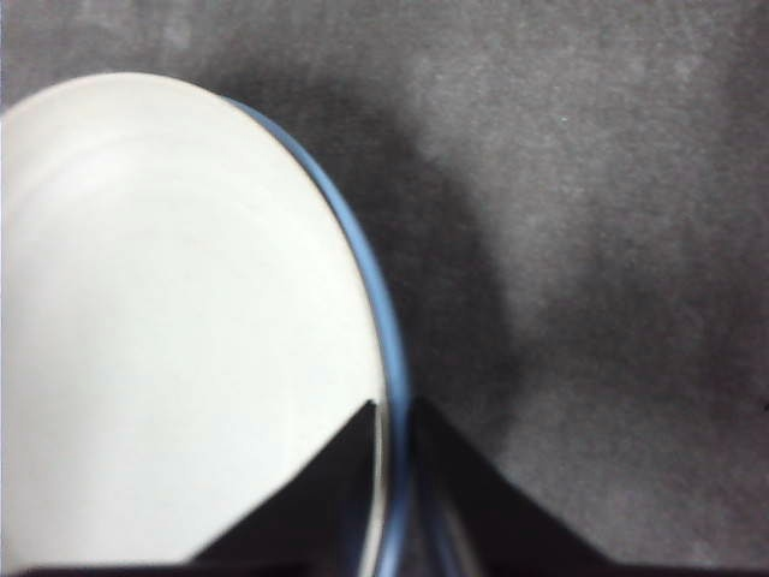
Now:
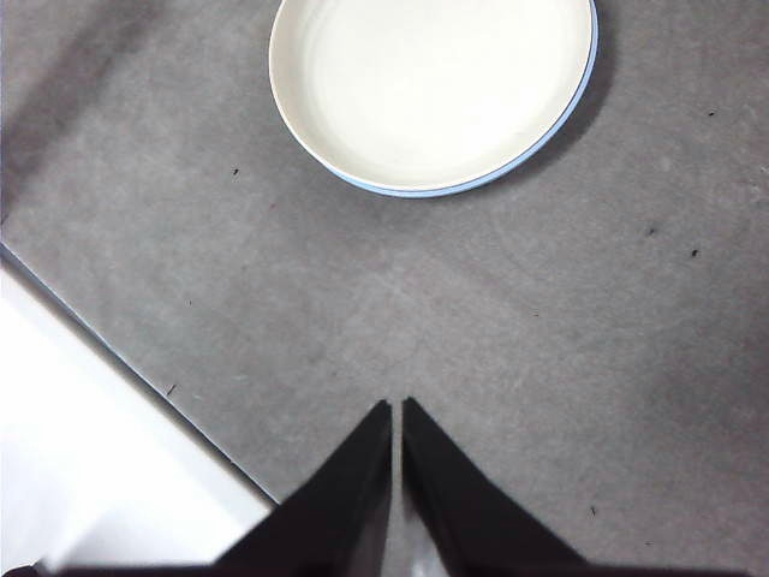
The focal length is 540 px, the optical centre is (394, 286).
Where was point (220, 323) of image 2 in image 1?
out of view
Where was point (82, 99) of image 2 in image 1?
out of view
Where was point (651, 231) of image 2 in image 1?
out of view
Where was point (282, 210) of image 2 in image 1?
out of view
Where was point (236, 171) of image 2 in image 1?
out of view
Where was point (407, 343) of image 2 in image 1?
out of view
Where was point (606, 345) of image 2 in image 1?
out of view
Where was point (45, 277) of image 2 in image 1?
out of view
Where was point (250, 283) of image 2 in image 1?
out of view
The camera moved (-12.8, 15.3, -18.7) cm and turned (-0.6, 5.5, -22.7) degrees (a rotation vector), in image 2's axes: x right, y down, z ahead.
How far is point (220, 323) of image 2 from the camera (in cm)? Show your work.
Match in image 1: out of view, so can't triangulate
Estimated depth: about 36.4 cm
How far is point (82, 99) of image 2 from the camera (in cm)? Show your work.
Match in image 1: out of view, so can't triangulate
Estimated depth: about 45.1 cm
